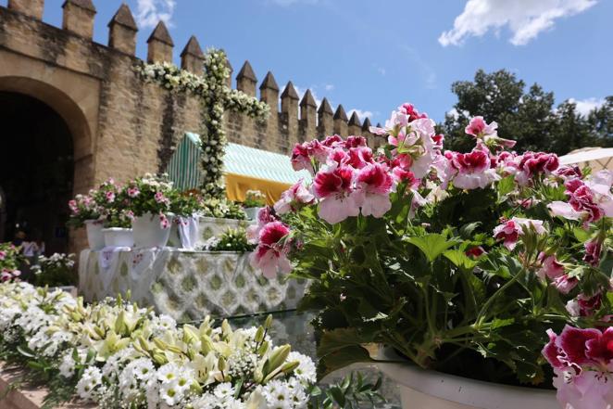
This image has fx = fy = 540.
- In the real world, how wide is the white ceramic pot at (151,231)? Answer in meters.
- 0.27 metres
- how long is the potted plant at (150,210)
Answer in meters.
- 0.54 metres
- depth from camera for the table with flowers
Answer in meters.
- 3.92 metres
